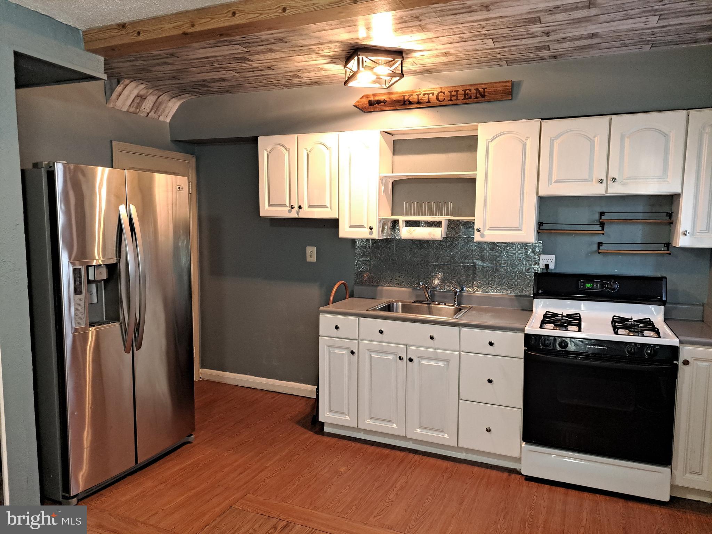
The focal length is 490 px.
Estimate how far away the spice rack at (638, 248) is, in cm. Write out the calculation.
Opposite edges: (596, 247), (669, 248)
Physical size ≈ 46.6 cm
Size in pixels = √((669 − 596)² + (248 − 247)²) = 73 px
Depth = focal length × physical size / size in pixels = 490 × 46.6 / 73 = 312.8 cm
